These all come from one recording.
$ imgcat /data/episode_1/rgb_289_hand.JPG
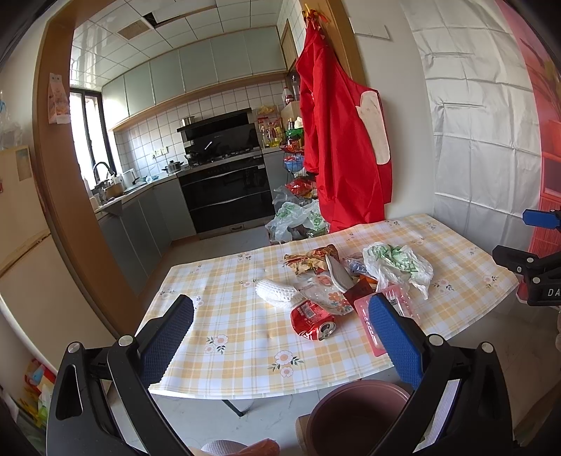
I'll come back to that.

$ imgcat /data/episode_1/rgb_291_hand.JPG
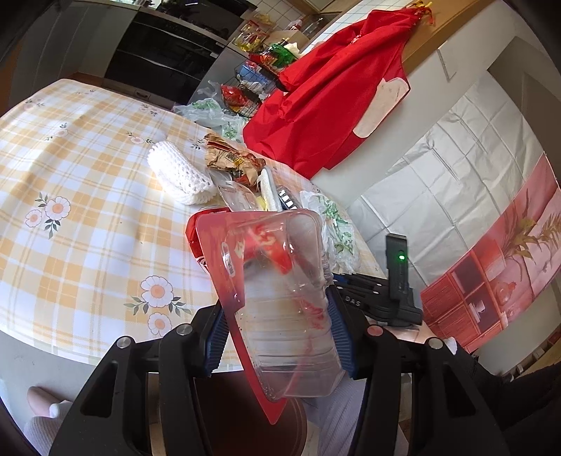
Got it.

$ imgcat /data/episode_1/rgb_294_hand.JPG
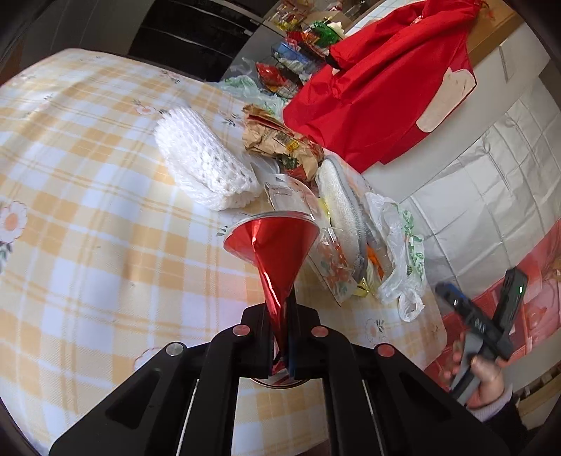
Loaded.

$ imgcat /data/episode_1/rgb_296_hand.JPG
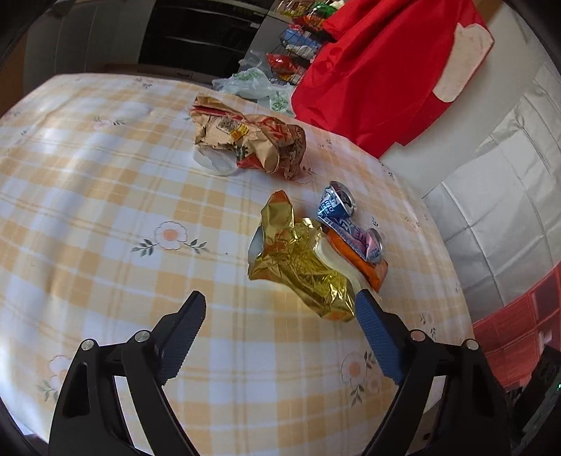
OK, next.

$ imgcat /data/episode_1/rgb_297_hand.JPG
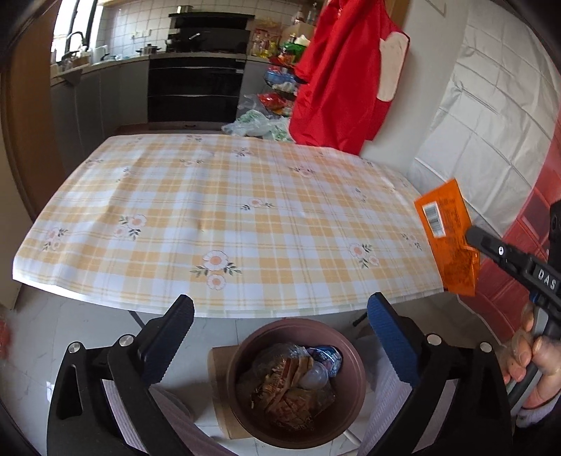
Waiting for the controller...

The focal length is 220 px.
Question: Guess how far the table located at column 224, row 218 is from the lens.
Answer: 389 millimeters

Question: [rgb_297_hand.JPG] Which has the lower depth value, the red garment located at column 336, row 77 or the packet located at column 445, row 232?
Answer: The packet

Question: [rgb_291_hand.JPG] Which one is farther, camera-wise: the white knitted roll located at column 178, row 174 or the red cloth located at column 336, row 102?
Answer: The red cloth

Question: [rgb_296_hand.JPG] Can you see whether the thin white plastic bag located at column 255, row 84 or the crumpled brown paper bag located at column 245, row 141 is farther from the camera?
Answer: The thin white plastic bag

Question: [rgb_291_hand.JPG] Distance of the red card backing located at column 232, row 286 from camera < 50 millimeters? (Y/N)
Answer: N

